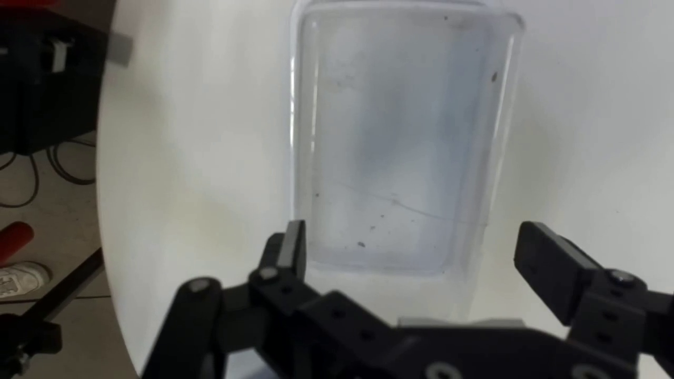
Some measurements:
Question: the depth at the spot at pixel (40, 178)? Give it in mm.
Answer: 1102 mm

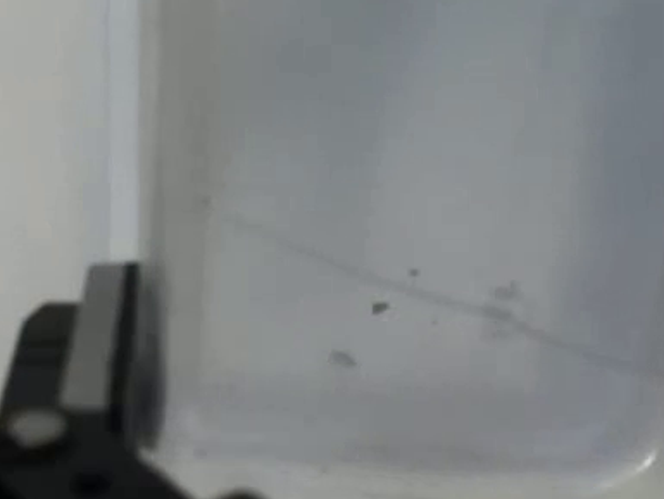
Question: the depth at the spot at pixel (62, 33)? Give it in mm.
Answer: 223 mm

